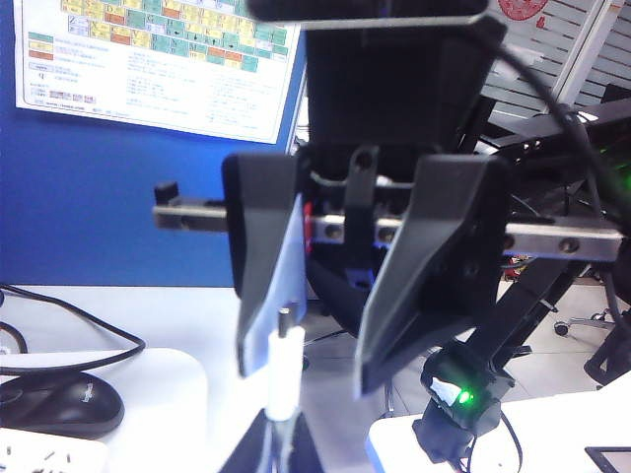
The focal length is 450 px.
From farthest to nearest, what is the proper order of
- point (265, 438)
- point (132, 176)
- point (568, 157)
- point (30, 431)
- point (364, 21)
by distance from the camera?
point (132, 176)
point (30, 431)
point (568, 157)
point (364, 21)
point (265, 438)

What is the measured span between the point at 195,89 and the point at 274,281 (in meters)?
0.350

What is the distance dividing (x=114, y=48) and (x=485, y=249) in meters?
0.377

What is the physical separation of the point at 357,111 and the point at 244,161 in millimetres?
48

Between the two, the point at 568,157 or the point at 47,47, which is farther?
the point at 47,47

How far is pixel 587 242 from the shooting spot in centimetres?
14.2

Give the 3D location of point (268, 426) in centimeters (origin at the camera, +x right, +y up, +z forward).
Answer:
(-1.1, -3.8, 9.0)

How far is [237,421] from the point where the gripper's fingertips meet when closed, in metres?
0.381

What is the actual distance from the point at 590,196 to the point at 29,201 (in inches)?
19.24

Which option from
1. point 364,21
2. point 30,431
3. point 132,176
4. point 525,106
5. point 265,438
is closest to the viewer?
point 265,438

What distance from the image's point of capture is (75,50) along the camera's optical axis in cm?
37.9

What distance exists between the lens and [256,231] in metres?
0.145

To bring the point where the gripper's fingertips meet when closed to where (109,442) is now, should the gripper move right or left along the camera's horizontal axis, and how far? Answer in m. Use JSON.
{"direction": "left", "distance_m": 0.173}

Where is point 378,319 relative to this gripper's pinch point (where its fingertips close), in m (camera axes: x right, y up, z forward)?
(0.024, 0.015, 0.029)

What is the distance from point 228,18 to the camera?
40.8 centimetres

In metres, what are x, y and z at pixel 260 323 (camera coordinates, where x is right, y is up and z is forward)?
(-0.018, -0.024, 0.125)

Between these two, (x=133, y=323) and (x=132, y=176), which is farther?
(x=133, y=323)

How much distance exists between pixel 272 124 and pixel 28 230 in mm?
273

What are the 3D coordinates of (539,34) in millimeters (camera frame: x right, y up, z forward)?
(572, 539, 1194)

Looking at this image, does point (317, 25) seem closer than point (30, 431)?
Yes

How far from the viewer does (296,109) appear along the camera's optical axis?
466 millimetres

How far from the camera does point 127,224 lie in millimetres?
486

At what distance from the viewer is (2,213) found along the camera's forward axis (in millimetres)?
447

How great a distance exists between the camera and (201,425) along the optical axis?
0.420m

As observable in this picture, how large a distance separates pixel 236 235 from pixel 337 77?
0.227ft

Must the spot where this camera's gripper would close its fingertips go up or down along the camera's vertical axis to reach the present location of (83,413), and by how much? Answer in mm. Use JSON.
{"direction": "down", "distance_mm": 104}

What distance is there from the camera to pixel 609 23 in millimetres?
1198
